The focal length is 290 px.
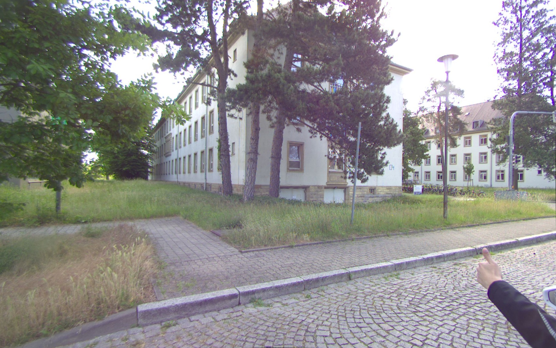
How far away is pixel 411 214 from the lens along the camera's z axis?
9.36 m

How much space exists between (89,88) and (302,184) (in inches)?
728

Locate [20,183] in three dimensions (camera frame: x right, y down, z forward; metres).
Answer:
(-11.01, 0.29, 12.10)

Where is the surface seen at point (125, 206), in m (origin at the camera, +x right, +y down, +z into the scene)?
(-5.55, 1.03, 10.20)

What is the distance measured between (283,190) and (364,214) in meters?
13.5

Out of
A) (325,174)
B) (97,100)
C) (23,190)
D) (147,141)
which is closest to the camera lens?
(97,100)

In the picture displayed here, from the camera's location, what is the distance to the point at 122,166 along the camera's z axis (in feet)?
138

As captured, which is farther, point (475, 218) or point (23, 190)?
point (23, 190)

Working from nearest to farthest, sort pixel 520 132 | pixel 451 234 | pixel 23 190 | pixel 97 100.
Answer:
pixel 97 100 → pixel 451 234 → pixel 23 190 → pixel 520 132

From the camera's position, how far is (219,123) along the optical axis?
15957mm

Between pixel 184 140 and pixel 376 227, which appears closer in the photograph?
pixel 376 227

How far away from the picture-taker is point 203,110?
28.9 metres

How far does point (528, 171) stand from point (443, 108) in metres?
57.2

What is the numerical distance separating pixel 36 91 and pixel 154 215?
20.2ft

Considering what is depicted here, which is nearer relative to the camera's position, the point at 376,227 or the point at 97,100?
the point at 97,100

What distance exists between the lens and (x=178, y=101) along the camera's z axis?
4868 millimetres

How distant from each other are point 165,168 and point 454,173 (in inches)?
2348

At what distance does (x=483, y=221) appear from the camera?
10.1 meters

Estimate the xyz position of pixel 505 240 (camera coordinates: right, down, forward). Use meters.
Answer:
(5.84, 1.61, 7.39)

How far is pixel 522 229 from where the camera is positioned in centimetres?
889

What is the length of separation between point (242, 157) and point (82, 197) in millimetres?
10506

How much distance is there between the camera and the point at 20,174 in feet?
19.7

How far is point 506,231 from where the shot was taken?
852 cm
